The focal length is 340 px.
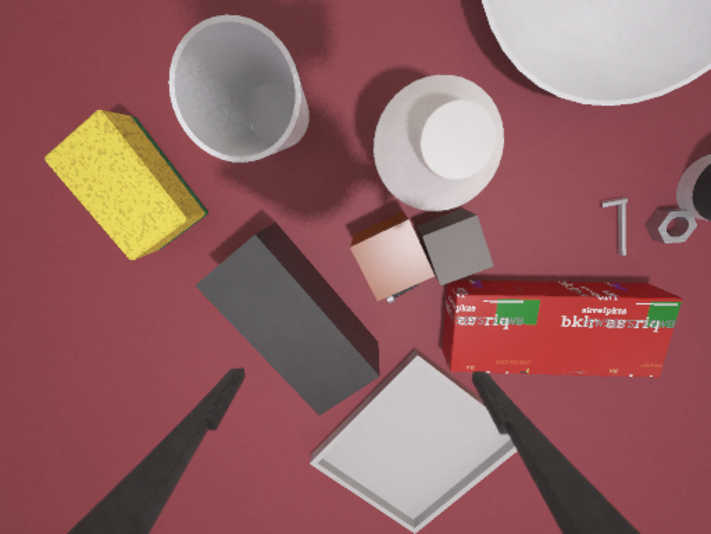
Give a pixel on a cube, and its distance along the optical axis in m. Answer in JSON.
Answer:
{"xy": [454, 245], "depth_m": 0.257}

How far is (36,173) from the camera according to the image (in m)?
0.30

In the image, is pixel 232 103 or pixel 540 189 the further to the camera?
pixel 540 189

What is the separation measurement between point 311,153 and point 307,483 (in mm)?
351

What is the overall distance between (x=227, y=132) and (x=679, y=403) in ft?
1.55

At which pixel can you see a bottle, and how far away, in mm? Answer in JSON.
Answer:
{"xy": [442, 142], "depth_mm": 139}

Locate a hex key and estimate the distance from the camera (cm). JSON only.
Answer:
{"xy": [621, 221], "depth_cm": 28.3}

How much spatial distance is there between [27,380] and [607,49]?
0.61m

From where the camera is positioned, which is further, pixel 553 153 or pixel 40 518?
pixel 40 518

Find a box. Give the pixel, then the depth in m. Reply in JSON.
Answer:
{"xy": [558, 327], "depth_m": 0.277}

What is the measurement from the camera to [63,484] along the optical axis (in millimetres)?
403

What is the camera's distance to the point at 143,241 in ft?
0.89

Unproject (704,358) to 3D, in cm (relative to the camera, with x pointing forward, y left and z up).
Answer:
(31.8, -32.5, -8.5)

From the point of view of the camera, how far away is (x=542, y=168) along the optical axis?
0.913 feet

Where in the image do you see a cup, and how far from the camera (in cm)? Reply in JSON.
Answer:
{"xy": [236, 89], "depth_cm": 24.8}

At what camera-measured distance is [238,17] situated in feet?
0.59

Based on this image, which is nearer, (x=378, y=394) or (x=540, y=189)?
(x=540, y=189)

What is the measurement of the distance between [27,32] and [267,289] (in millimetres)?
276

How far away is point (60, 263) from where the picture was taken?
322 millimetres

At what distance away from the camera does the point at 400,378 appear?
1.069ft

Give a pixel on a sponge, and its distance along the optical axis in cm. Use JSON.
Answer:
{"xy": [127, 182], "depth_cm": 25.7}

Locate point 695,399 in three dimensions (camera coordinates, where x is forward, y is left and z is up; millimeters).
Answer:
(331, -328, -128)

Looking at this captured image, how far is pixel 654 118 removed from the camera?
0.26m
